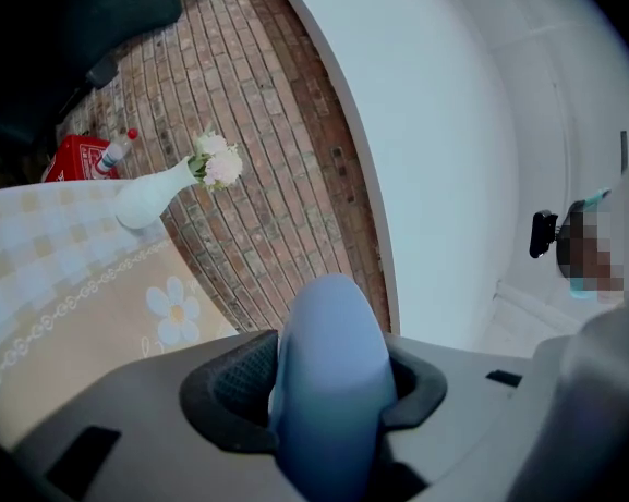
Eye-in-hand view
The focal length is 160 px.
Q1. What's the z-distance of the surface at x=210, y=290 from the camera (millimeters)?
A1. ~650 millimeters

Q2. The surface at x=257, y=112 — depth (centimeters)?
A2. ~49.5 centimeters

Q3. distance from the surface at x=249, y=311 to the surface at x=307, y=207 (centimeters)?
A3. ~55.6 centimeters

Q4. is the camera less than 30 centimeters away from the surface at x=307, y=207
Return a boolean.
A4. false

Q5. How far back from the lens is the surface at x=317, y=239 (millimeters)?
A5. ~714 millimeters

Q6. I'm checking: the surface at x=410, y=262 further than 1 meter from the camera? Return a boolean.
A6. false

